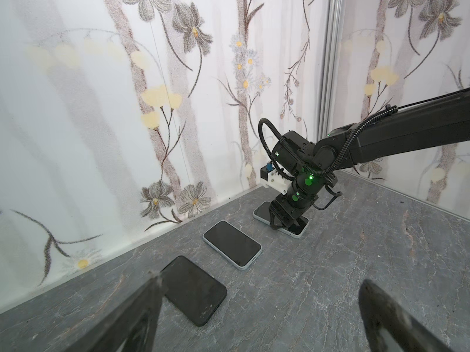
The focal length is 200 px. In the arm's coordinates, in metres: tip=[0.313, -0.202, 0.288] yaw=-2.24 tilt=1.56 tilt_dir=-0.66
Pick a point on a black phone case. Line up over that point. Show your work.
Black phone case: pixel (199, 323)
Going straight down, the gripper lands: below the picture
Offset right in the picture ≈ -0.113 m
Offset up in the picture ≈ 0.129 m
Picture right, in the arm's axes = (cos(yaw), sin(yaw)) = (cos(-2.24), sin(-2.24)) = (-0.620, -0.784)
Picture up, in the arm's axes = (-sin(yaw), cos(yaw)) = (0.784, -0.620)
Move = offset right · picture right + offset up · picture up = -0.113 · (-0.620, -0.784) + 0.129 · (0.784, -0.620) = (0.171, 0.009) m
New position = tip + move = (0.313, -0.202) + (0.171, 0.009) = (0.484, -0.193) m
Distance to move = √(0.171² + 0.009²) = 0.171 m
Lined up before the move (within 0.02 m)? 0.171 ≥ 0.02, so no
